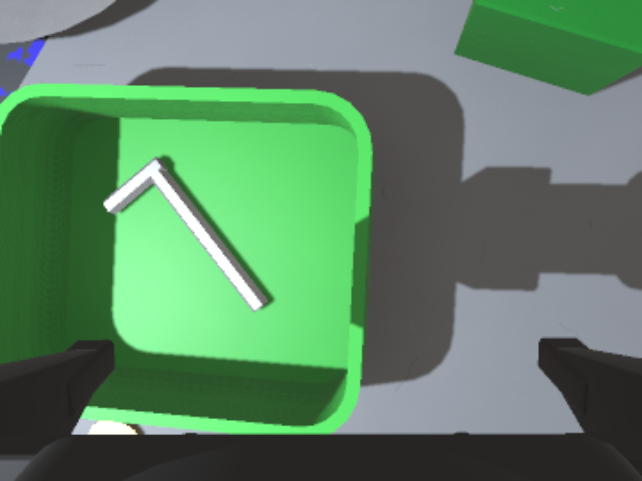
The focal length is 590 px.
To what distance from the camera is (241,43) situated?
0.235 m

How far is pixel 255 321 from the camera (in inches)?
9.33

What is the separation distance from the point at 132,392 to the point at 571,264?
0.552ft

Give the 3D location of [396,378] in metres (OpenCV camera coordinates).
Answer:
(0.030, 0.054, 0.235)

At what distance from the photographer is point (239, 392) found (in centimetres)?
21.9

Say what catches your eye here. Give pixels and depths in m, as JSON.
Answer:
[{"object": "tray", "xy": [161, 271], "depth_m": 0.240}, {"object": "hex key", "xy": [191, 221], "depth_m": 0.231}]

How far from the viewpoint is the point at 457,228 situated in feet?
0.752

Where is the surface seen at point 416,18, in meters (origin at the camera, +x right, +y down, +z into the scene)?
(0.037, -0.086, 0.227)

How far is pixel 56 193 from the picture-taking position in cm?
23.2

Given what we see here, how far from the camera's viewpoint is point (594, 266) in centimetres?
22.4

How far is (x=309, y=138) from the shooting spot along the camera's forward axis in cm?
23.1

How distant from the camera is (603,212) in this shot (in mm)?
223
